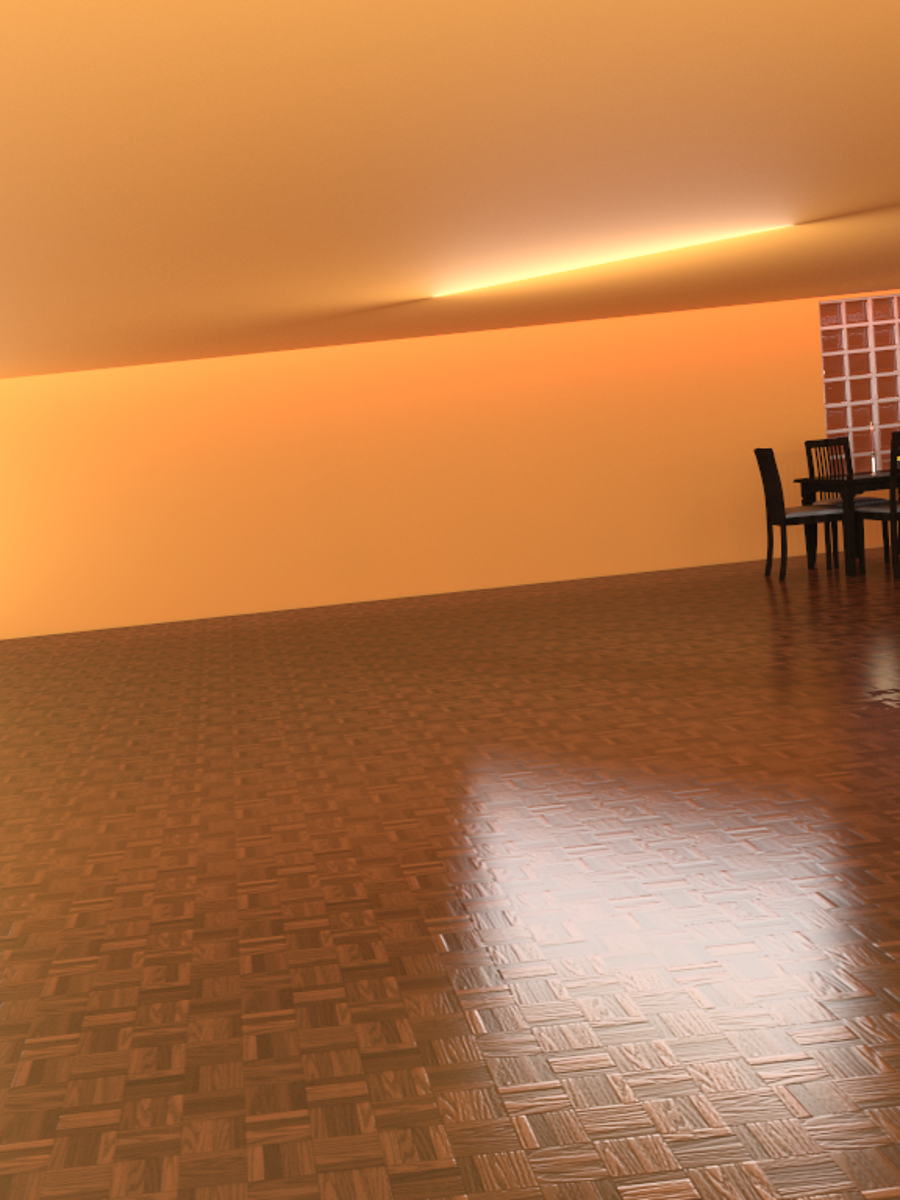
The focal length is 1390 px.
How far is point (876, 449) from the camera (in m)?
8.331
